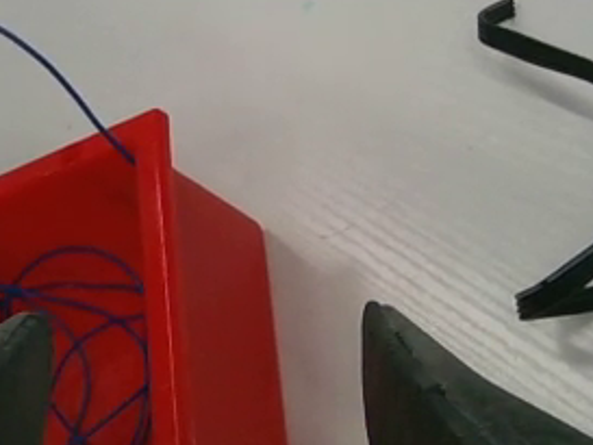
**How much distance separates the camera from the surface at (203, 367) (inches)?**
Around 9.6 inches.

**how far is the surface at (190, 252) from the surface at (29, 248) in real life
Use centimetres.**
My estimate is 9.3 centimetres.

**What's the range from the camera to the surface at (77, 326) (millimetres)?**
Its depth is about 339 millimetres.

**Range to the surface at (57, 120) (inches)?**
Estimated at 15.5 inches.

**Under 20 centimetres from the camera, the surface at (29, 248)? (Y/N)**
N

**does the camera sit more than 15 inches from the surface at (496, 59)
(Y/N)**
N

